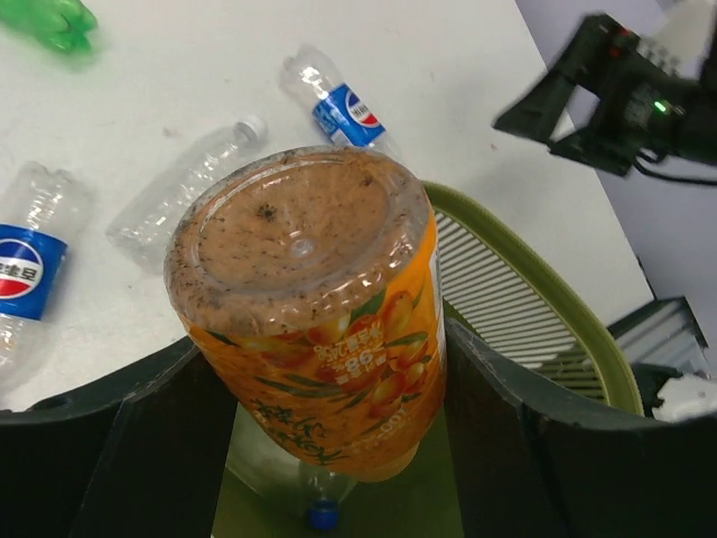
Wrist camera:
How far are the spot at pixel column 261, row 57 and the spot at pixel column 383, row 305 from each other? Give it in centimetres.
Approx. 56.9 cm
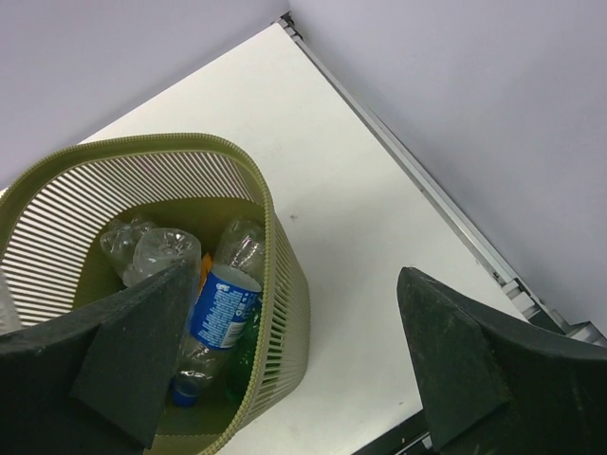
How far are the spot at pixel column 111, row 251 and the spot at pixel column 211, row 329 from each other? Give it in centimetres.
Approx. 13.0 cm
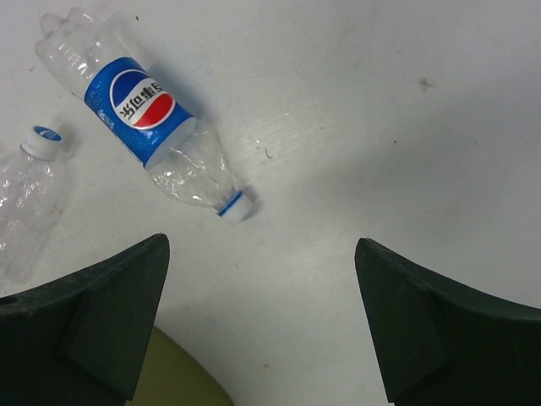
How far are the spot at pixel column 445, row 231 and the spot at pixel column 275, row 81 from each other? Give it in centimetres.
Approx. 19.8 cm
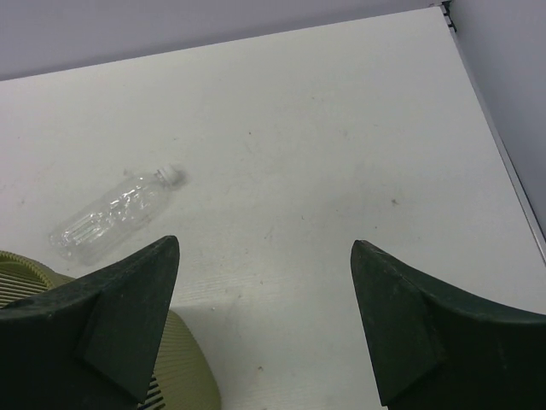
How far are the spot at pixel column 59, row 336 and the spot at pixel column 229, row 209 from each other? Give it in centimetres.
Approx. 47.9 cm
